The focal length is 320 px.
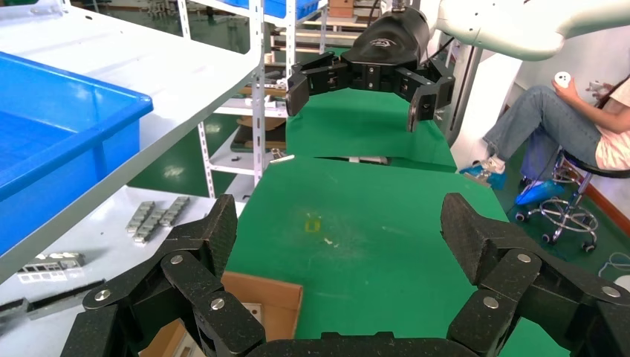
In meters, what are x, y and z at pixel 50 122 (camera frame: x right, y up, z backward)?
(-0.315, 0.071, -0.379)

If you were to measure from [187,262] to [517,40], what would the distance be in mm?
598

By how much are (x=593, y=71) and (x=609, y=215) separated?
1.086 m

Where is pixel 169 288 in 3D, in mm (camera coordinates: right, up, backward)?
(-45, -33, -99)

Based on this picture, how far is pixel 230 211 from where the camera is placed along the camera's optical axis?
146 millimetres

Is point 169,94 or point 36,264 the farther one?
point 36,264

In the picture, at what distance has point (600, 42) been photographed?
7.799ft

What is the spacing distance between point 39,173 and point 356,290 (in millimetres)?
463

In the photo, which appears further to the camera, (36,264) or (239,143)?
(239,143)

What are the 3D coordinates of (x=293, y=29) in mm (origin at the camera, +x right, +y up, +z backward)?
(-90, 609, -1282)

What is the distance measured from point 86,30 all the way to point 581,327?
2.928 ft

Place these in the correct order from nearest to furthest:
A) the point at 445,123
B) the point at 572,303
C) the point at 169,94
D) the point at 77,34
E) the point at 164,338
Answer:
the point at 572,303, the point at 164,338, the point at 169,94, the point at 77,34, the point at 445,123

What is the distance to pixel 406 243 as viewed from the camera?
2.156 feet

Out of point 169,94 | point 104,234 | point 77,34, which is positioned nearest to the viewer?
point 169,94

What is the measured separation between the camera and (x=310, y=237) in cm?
65.9

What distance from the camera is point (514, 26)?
1.640 feet

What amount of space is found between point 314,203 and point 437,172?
37.1 cm

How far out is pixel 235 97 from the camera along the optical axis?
166.8 cm

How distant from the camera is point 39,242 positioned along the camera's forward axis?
26.0cm

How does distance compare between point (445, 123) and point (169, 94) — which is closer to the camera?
point (169, 94)

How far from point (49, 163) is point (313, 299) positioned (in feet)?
1.351

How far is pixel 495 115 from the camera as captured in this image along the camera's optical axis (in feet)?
5.725

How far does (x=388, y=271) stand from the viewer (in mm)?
594
